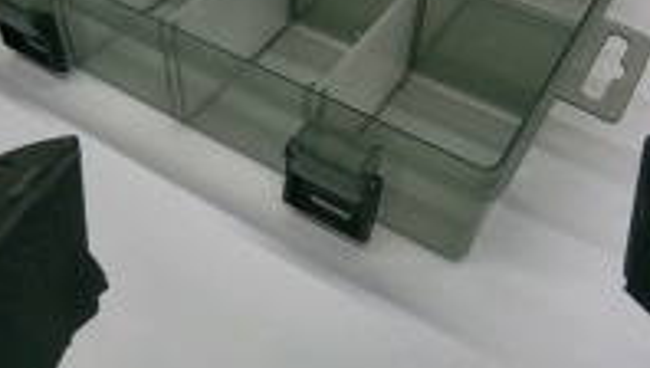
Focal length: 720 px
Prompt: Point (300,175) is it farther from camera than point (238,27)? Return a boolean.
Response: false

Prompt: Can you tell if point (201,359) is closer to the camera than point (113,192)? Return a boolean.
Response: true

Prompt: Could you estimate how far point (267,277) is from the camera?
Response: 19.4 centimeters

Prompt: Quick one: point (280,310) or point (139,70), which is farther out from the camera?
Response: point (139,70)

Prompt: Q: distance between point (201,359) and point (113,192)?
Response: 6.0 centimeters

